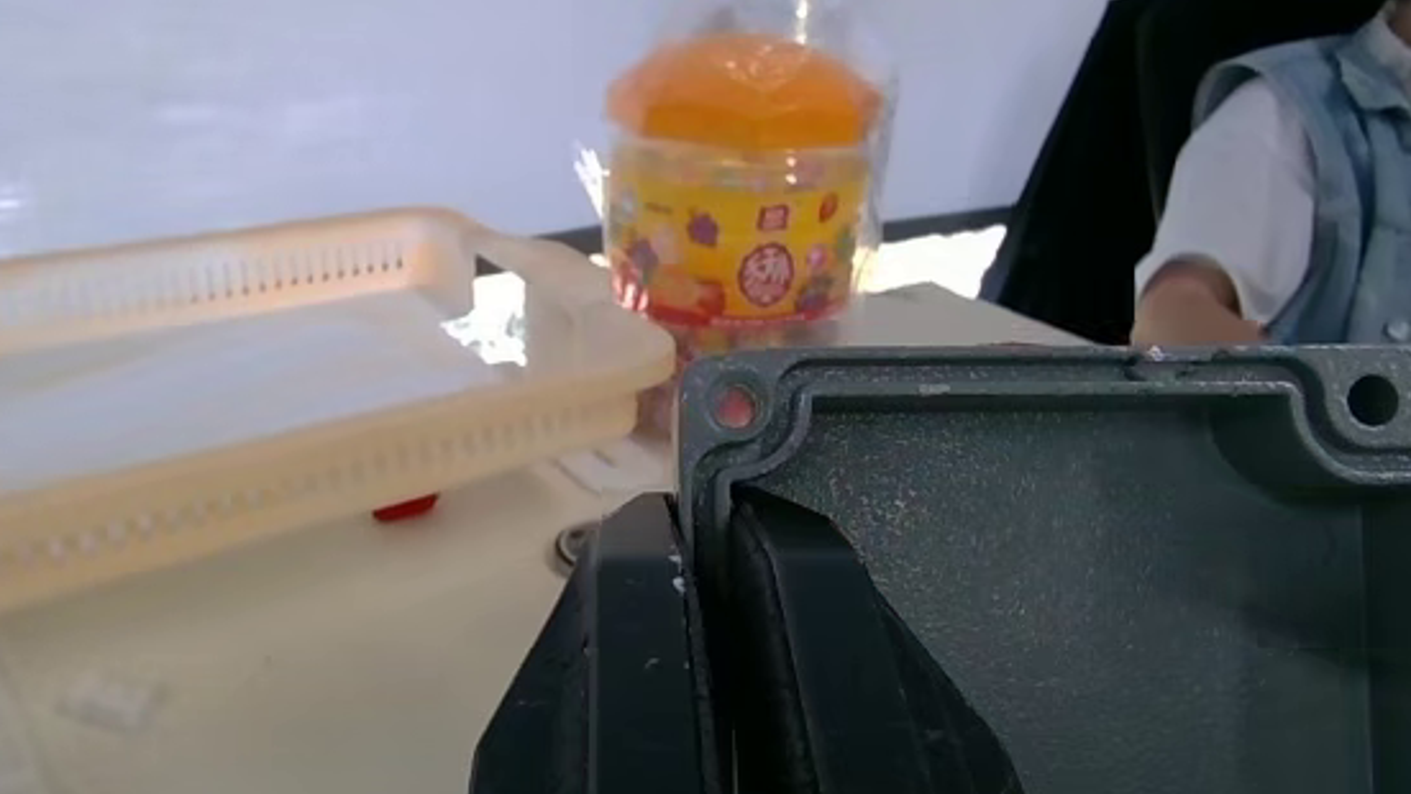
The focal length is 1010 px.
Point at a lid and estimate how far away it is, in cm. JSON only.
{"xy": [736, 90], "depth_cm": 51.1}
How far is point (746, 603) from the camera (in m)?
0.08
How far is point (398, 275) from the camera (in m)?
0.60
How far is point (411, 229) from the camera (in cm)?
60.0
